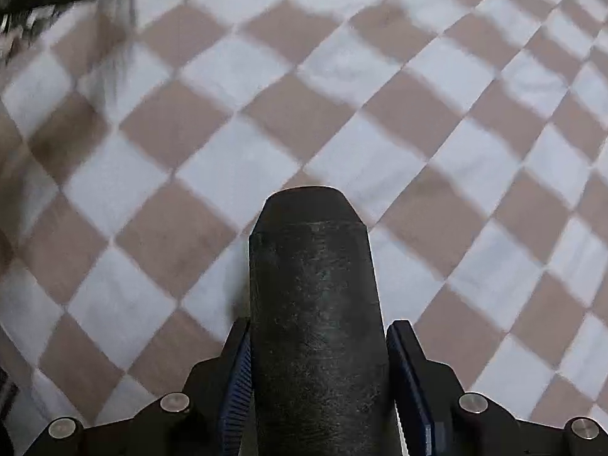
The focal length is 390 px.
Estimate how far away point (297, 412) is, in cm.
9.1
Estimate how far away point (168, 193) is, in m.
0.148
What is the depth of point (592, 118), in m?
0.193
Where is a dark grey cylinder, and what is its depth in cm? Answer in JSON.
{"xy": [328, 441], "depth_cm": 8.7}
